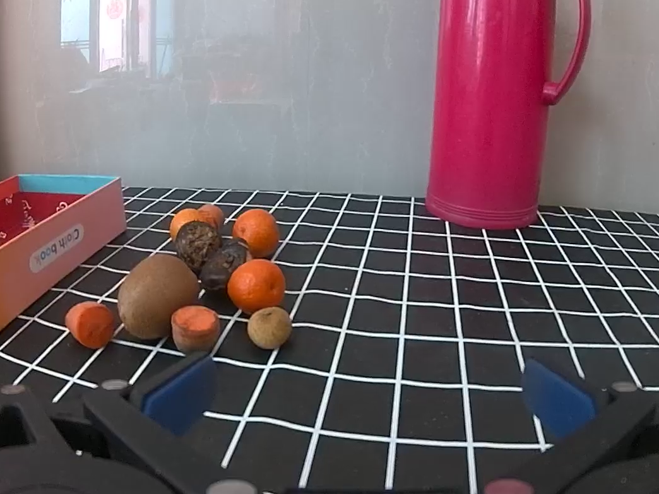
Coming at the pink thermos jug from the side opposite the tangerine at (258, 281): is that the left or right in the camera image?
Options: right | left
right
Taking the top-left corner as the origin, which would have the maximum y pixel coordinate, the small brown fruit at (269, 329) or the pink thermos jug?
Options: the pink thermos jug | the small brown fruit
the small brown fruit
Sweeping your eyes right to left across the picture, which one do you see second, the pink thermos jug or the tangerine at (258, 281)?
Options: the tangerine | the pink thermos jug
the tangerine
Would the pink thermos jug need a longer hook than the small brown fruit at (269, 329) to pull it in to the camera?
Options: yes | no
yes
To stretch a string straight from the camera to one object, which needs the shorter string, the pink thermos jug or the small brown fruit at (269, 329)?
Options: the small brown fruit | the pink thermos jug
the small brown fruit
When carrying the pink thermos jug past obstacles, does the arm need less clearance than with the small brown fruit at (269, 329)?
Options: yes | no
no
